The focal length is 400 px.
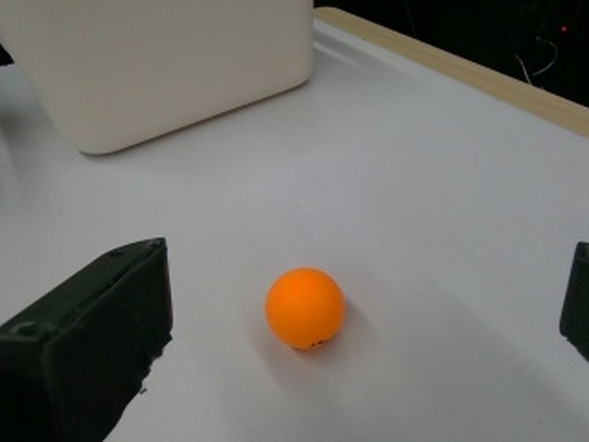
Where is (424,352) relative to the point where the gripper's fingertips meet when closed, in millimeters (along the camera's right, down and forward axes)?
(48, 60, 86)

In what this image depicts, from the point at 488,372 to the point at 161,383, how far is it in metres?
0.160

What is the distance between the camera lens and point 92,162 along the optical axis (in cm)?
34.5

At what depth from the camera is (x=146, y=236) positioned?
0.908 feet

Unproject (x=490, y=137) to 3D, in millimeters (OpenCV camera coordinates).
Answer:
(165, -71, 324)

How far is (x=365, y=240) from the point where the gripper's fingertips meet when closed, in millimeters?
148

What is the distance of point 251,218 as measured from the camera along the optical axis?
280 millimetres

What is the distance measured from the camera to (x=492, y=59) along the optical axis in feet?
4.169

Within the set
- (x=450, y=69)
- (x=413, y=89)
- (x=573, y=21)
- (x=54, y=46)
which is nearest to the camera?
(x=54, y=46)

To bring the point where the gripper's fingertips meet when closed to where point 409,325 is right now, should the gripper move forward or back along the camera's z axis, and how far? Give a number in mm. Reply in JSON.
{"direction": "forward", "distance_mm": 98}

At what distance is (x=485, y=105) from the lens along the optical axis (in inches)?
14.20

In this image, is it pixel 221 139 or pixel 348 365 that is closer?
pixel 348 365

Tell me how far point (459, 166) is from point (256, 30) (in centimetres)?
20.6

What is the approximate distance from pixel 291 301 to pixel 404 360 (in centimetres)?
6.5

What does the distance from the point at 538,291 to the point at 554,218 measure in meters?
0.067

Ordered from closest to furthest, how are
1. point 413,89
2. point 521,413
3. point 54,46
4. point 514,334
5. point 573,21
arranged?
1. point 521,413
2. point 514,334
3. point 54,46
4. point 413,89
5. point 573,21

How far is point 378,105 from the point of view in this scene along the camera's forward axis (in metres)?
0.377

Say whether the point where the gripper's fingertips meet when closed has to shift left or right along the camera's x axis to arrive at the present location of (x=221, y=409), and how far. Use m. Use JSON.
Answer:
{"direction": "left", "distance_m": 0.051}

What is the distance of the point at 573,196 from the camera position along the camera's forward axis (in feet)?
0.872

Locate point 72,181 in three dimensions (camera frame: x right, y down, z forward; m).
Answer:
(-0.174, -0.031, 0.329)

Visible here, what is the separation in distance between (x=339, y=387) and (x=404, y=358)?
36 mm

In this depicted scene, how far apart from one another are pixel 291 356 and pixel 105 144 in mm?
238

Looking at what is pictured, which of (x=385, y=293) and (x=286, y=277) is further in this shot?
(x=385, y=293)

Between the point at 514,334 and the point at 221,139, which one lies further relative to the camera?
the point at 221,139

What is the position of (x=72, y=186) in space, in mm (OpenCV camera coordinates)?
(-172, -26, 324)

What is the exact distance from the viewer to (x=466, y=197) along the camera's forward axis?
275 millimetres

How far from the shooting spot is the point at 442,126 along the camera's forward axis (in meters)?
0.343
